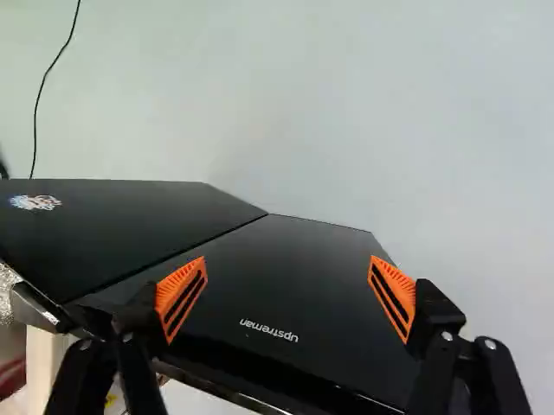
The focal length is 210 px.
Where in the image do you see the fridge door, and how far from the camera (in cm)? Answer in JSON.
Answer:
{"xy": [303, 286], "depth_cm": 34.6}

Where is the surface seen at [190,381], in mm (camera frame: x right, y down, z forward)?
(-90, 158, 194)

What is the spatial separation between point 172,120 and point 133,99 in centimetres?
27.3

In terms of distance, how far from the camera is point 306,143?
2.995ft

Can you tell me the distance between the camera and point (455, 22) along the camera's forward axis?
0.72m

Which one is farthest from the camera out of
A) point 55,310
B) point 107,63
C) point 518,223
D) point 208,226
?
point 107,63

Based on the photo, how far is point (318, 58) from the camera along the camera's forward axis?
2.806 ft

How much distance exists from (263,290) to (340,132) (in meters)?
0.78

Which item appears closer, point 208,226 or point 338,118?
point 208,226

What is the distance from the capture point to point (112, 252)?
0.34 meters

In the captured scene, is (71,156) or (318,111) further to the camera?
(71,156)

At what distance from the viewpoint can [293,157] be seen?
3.070 ft

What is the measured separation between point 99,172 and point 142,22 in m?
0.84

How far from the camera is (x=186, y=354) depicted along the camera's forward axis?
0.21 meters

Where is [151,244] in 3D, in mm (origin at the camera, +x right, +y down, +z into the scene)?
(-261, 54, 402)

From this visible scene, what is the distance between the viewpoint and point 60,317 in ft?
0.73

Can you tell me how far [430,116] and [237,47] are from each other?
2.877 ft

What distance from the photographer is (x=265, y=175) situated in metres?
0.98
